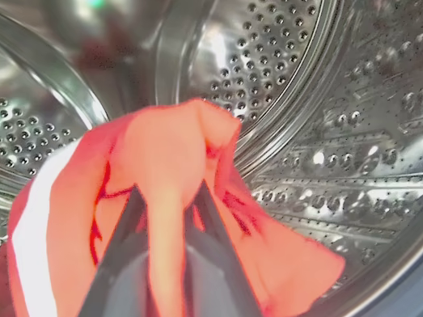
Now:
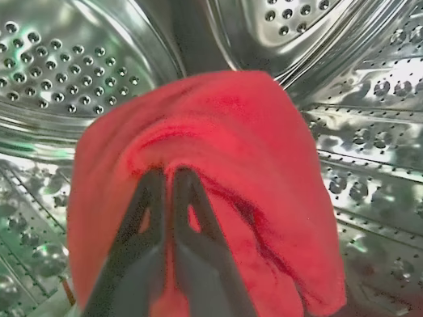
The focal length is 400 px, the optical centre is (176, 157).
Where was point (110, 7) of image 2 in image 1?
[80, 102]
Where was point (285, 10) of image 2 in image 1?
hidden
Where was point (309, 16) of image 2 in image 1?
hidden
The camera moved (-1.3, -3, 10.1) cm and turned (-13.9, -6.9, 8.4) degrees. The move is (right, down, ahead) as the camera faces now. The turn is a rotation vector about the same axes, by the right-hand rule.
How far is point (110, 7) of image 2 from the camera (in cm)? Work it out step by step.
In image 1: (80, 102)
Lens distortion: small
Without the rotation = (80, 102) rotated by (13.9, 6.9, -8.4) degrees = (111, 13)
Parallax in y = 13 - 7 = 6 px, too small to triangulate
Depth by eye ≈ 35.1 cm
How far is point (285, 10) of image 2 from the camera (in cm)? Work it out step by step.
In image 1: hidden, so can't triangulate
Depth by eye ≈ 36.0 cm
